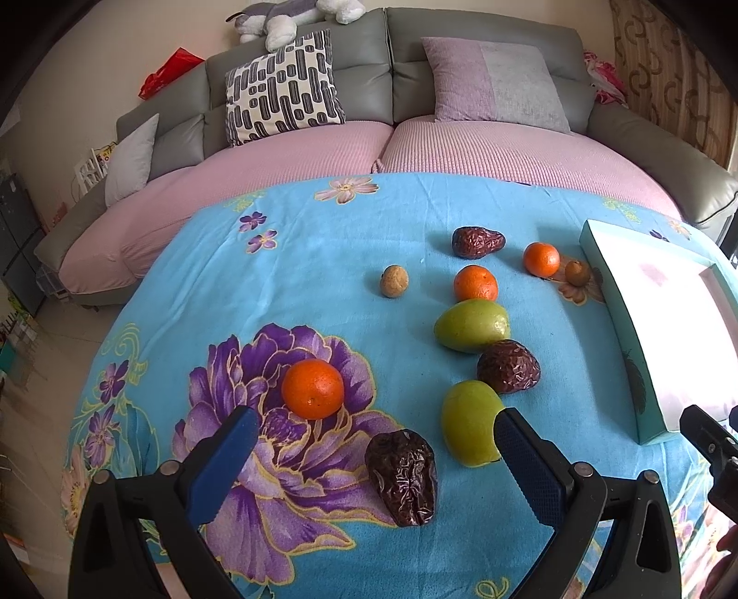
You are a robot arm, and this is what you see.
Pixel (375, 152) and pixel (174, 414) differ in depth, and the closer of them is pixel (174, 414).
The distance between the lens and pixel (336, 211) is 326mm.
Between pixel (504, 433) and pixel (344, 202), the one closer to the camera is pixel (504, 433).
Pixel (504, 433) and pixel (344, 202) sit about 327mm from each other.
The z-distance from the camera to pixel (362, 296) is 237mm.
Along the camera's viewing axis, pixel (240, 344) is 217mm out.
